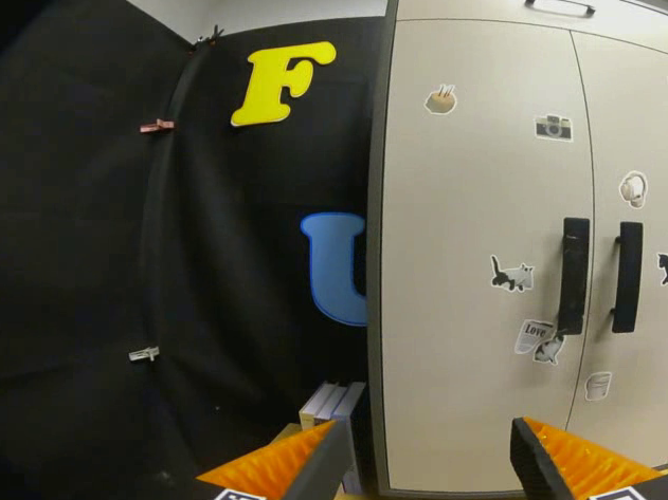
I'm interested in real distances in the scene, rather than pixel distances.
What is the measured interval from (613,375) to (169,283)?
0.97 meters

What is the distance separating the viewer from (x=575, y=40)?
29.5 centimetres

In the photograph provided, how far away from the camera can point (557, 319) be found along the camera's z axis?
318mm

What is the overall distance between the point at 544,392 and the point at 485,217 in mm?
264

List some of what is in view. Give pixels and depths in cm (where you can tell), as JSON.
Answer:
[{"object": "tall pale-grey double-door shoe cabinet", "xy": [542, 230], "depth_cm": 32.3}, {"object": "slim horizontal black handle", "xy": [560, 6]}, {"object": "black cloth booth wall", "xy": [71, 230]}]

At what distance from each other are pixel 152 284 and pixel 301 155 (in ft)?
1.78

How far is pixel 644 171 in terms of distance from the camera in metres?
0.27

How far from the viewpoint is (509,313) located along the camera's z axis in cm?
34.0

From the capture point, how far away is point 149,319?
32.14 inches

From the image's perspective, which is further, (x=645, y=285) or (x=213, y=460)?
(x=213, y=460)

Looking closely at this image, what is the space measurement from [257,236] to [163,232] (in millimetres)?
270

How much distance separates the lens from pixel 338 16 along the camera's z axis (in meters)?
0.82

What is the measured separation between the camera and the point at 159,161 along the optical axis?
32.26 inches

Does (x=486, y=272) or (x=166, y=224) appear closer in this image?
(x=486, y=272)

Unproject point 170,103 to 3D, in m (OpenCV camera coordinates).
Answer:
(-0.513, -0.477, 0.831)

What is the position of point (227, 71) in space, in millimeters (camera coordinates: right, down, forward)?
(-361, -593, 854)

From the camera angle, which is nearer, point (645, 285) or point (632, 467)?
point (632, 467)

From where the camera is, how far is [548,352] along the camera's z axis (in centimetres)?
32.3
